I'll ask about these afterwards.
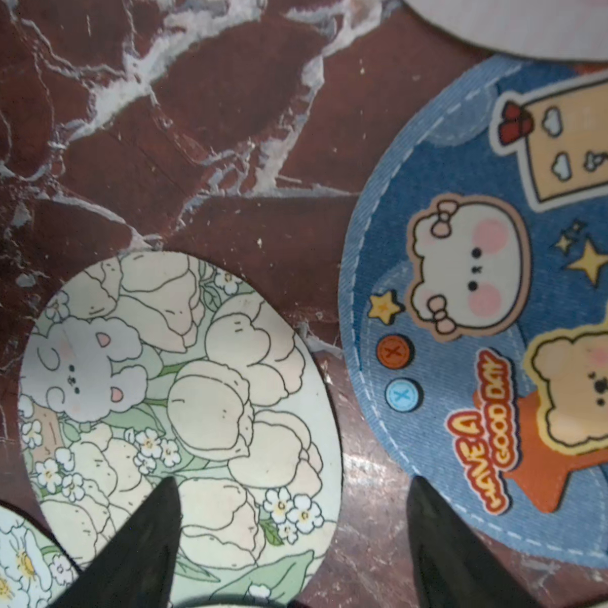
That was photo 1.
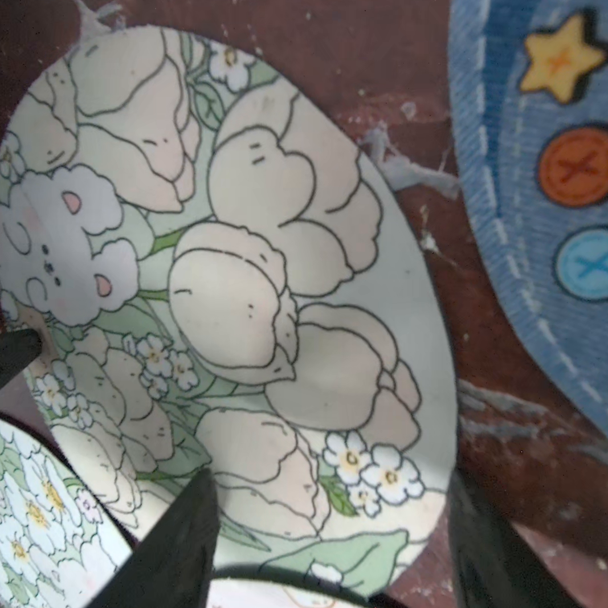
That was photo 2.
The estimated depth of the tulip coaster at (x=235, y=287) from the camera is 11 cm.
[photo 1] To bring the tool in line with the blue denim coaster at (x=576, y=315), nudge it right.
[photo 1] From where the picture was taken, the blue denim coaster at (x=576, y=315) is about 12 cm away.
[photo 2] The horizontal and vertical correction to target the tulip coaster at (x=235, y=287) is 3 cm left and 4 cm up.
